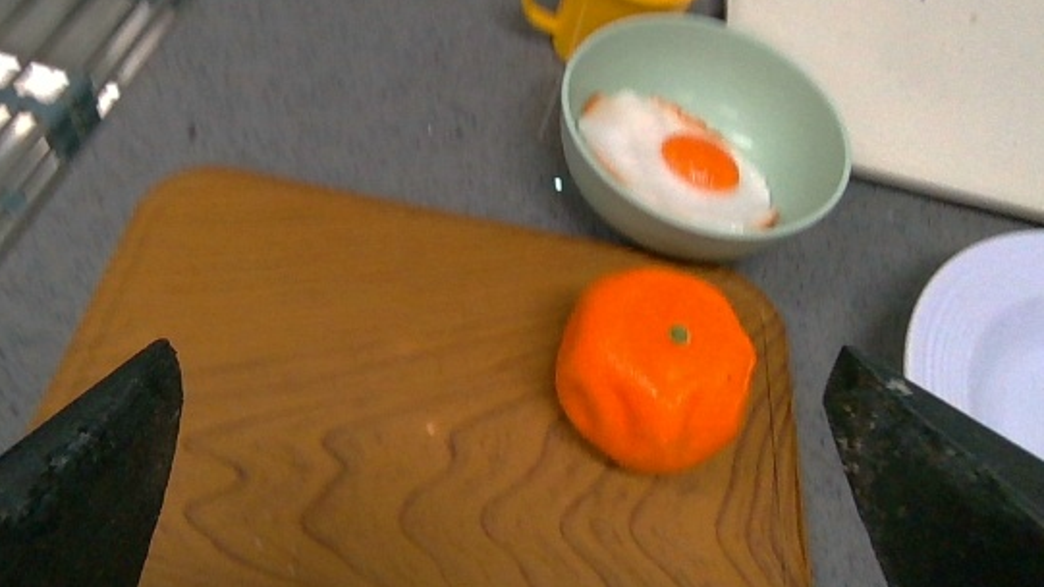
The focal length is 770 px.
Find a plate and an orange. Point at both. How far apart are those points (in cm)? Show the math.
Plate: pixel (977, 317), depth ~ 33.7 cm
Orange: pixel (655, 360), depth ~ 26.3 cm
Difference across the image ~ 16.5 cm
Depth difference = 33.7 - 26.3 = 7.4 cm
Distance = sqrt(difference across the image**2 + depth difference**2) = sqrt(16.5**2 + 7.4**2) = 18.1 cm
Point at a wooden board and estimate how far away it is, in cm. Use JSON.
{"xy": [390, 508], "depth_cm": 28.4}
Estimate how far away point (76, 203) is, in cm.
36.1
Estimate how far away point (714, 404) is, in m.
0.26
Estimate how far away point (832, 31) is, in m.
0.49
